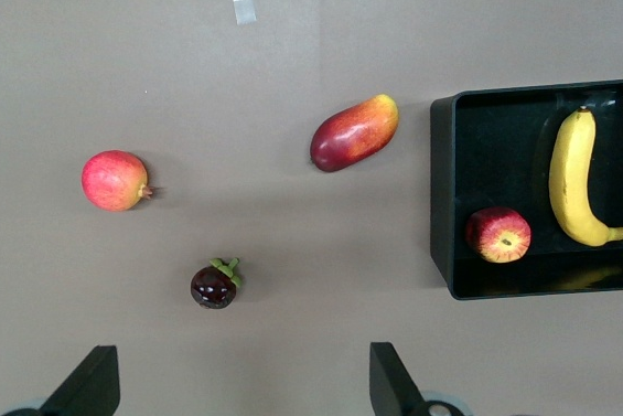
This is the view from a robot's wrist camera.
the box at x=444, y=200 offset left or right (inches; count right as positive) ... +8.3
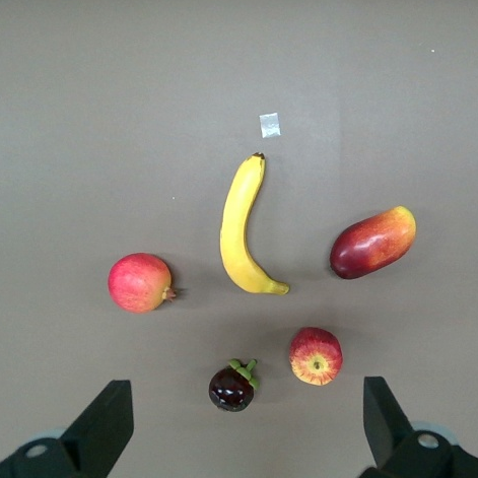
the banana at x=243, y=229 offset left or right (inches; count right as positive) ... -1.3
